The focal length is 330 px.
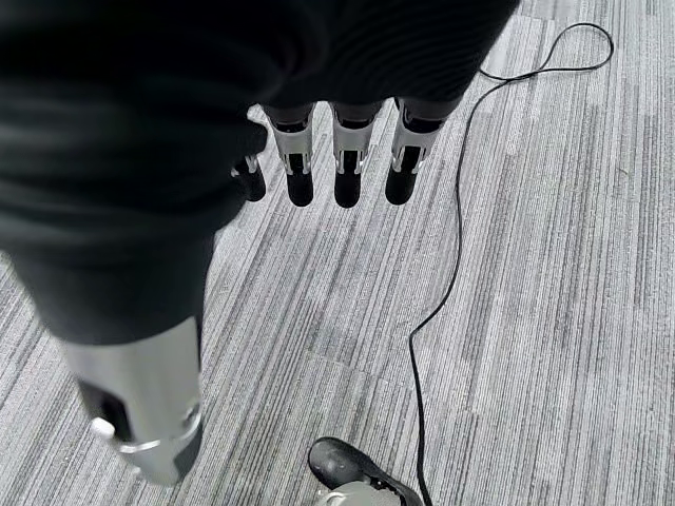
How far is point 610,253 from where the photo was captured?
0.629 metres

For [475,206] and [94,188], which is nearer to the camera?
[94,188]

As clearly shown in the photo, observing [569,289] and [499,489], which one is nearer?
[499,489]

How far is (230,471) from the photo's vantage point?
567mm

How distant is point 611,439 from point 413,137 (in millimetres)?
672

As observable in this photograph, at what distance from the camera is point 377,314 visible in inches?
24.69

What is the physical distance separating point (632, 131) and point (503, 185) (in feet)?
1.024

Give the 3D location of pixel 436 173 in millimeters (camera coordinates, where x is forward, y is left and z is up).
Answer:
(714, -245, 200)

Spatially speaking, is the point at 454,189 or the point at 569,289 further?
the point at 454,189

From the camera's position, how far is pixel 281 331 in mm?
633

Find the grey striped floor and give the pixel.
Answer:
(526, 317)

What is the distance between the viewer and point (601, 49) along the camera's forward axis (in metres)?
0.790

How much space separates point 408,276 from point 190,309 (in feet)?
2.008

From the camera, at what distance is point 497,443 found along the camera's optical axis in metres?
0.545

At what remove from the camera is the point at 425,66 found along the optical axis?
0.070 meters

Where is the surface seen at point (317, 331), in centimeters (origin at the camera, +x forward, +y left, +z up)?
(62.7, 0.6, -12.0)

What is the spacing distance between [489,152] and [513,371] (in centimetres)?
45.1

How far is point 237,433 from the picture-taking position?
1.917 feet
